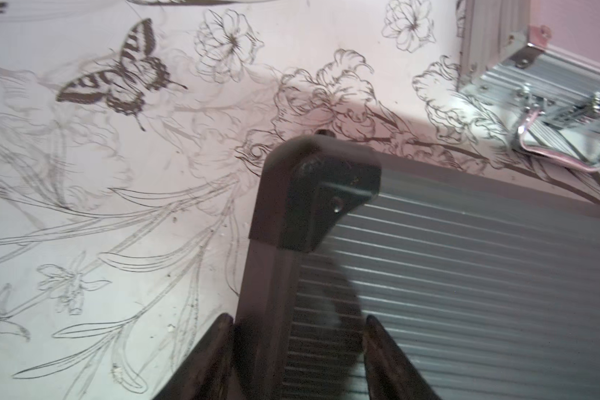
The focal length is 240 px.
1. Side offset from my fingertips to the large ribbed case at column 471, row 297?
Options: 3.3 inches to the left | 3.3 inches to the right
3.3 inches to the right
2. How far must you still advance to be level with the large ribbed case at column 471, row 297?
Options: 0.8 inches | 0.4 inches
0.8 inches
